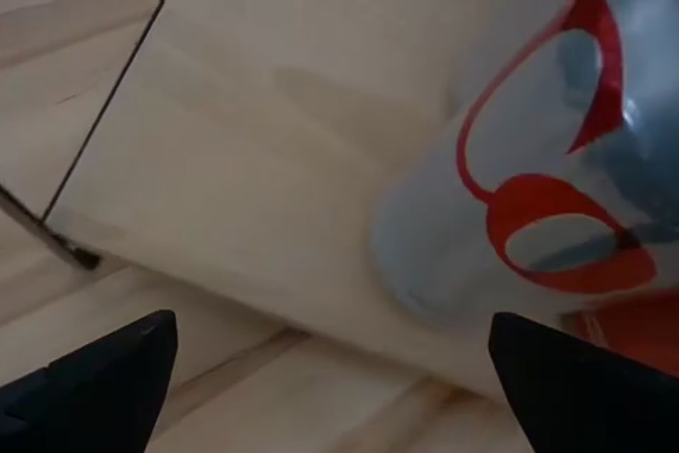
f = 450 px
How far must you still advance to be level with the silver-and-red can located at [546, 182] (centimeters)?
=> 0.6 cm from the fingertips.
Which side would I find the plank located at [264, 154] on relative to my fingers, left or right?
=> From what I can see, left.
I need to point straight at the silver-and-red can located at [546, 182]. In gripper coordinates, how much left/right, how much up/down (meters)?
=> Move 0.047 m to the right and 0.036 m up.
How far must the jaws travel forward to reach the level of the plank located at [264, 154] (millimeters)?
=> Roughly 86 mm ahead of the tips.
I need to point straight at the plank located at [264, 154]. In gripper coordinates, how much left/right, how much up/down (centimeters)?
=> The alignment correction needed for the plank located at [264, 154] in gripper coordinates is 2.3 cm to the left and 3.2 cm up.
